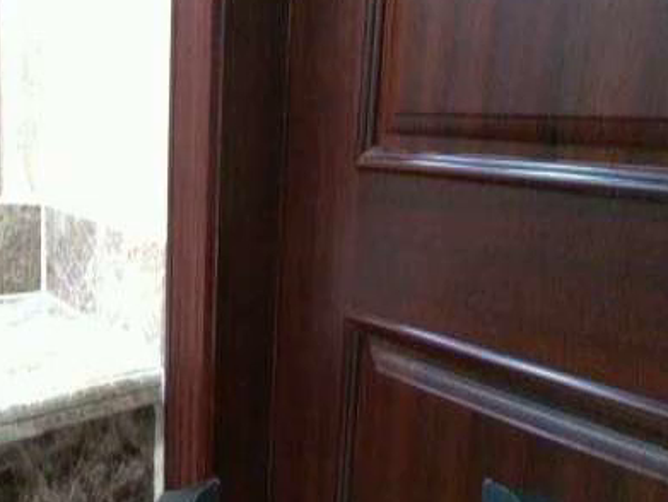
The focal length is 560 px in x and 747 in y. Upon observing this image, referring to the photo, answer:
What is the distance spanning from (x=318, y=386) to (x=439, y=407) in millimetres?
165

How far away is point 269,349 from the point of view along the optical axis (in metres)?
0.704

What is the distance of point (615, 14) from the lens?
1.495 feet

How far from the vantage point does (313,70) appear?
2.171 feet

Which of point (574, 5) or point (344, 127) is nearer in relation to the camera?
point (574, 5)

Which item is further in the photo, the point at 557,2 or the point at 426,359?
the point at 426,359

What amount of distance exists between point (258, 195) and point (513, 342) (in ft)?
1.060

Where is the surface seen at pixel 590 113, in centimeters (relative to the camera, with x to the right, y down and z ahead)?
(20.9, -8.4, 46.7)

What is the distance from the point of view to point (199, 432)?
65.5 cm

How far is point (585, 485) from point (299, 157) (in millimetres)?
405

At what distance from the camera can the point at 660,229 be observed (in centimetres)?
43.2

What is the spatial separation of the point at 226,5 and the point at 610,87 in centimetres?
38.9

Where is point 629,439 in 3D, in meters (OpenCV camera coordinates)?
(0.238, 0.115, 0.446)

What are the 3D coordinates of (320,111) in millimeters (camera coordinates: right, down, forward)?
(-17, -120, 657)

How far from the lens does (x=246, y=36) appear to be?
64.1cm

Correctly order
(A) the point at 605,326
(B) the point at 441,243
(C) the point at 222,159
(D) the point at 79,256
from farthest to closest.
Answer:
1. (D) the point at 79,256
2. (C) the point at 222,159
3. (B) the point at 441,243
4. (A) the point at 605,326

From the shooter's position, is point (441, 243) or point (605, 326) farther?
point (441, 243)

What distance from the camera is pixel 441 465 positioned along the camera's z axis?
0.558 m

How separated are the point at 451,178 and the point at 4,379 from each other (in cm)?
50.1

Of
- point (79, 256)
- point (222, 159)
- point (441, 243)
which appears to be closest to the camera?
point (441, 243)

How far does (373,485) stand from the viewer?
61.4 cm

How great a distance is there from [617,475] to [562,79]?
9.88 inches

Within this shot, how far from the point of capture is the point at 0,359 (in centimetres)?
64.0
